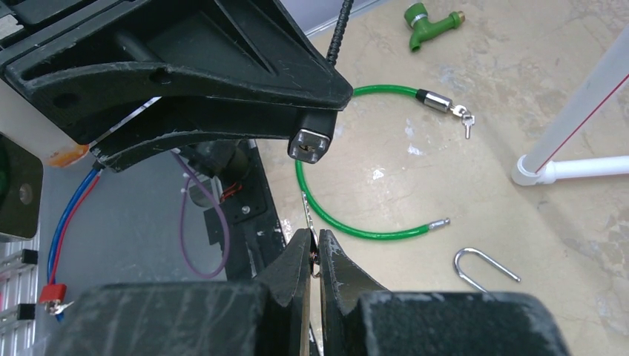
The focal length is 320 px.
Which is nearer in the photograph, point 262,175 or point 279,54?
point 279,54

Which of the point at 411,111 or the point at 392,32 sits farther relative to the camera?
the point at 392,32

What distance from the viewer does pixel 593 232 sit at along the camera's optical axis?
0.415 meters

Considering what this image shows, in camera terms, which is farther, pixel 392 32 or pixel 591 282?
pixel 392 32

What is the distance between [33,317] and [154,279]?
25.7 centimetres

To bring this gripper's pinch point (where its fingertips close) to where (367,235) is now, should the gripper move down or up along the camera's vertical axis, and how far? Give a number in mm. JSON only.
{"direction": "down", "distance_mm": 54}

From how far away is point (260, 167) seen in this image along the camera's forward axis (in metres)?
0.579

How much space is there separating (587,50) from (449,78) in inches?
8.13

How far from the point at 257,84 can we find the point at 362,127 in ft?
1.434

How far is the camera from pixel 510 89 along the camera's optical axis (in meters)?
0.513

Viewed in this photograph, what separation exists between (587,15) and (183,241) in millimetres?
778

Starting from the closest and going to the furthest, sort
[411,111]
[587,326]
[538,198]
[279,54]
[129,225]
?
[279,54] → [587,326] → [538,198] → [411,111] → [129,225]

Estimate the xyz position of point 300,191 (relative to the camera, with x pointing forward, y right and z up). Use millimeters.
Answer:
(549, -35, -16)

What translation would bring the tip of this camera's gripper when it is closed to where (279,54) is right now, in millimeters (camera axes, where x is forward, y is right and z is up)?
(-2, -17, 84)

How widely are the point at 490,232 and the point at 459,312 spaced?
18.74 inches

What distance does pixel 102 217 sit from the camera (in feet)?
2.083

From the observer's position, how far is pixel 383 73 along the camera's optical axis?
0.587m

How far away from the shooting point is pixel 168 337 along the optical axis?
30 millimetres

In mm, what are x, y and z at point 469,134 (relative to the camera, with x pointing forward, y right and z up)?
(504, 234, 75)

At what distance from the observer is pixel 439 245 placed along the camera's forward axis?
1.509ft

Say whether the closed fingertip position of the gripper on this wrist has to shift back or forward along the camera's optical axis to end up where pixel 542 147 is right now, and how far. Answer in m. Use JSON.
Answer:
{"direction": "forward", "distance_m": 0.211}

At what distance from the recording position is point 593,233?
415 millimetres

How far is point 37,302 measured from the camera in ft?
1.970

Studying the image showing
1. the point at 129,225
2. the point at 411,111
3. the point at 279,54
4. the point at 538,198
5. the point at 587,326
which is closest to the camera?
the point at 279,54

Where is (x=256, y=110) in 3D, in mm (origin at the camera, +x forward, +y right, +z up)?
(178, -35, 40)

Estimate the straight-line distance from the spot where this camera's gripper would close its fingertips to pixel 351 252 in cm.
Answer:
35.5

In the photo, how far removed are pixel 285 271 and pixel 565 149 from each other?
52.2 cm
